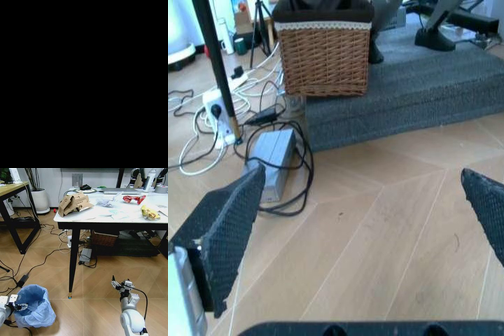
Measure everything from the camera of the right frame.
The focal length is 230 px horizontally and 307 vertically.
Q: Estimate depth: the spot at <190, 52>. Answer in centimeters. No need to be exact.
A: 200 centimeters.
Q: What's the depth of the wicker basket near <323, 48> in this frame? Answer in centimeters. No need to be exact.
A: 74 centimeters.
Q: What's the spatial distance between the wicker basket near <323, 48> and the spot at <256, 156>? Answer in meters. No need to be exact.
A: 0.35 meters.
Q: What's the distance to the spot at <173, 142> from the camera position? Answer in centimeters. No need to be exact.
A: 105 centimeters.
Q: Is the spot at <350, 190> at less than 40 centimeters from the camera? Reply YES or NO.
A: NO.
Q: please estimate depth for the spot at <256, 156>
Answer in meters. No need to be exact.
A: 0.78 meters.
